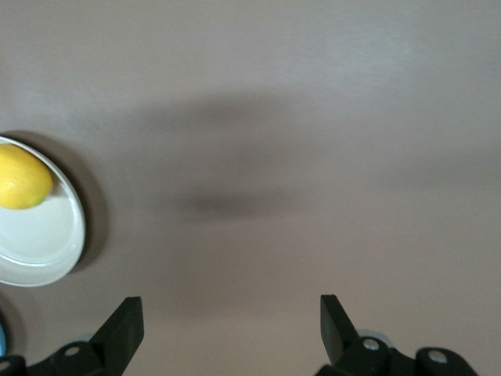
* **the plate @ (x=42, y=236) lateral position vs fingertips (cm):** left 25
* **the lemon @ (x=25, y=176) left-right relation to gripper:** left
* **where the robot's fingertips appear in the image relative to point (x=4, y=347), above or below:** above
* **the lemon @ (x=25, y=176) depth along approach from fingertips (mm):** 164
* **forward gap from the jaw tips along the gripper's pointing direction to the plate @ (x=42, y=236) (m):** 0.22
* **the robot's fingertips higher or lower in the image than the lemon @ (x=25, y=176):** lower
